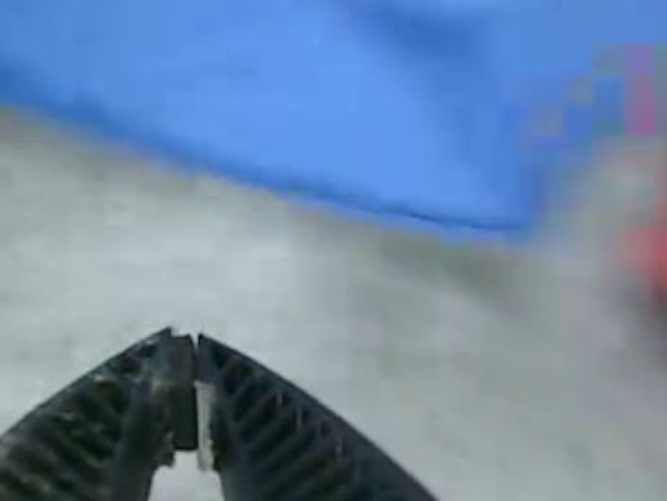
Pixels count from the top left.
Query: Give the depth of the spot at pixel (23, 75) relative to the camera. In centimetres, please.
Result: 16.5 centimetres
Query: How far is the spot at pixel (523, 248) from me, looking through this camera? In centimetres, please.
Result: 19.1 centimetres
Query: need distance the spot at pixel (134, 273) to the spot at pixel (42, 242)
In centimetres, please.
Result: 1.9 centimetres
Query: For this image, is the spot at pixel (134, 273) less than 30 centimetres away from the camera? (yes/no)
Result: yes
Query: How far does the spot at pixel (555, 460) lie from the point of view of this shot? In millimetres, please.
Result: 199 millimetres
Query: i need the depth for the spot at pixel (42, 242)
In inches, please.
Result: 6.7 inches
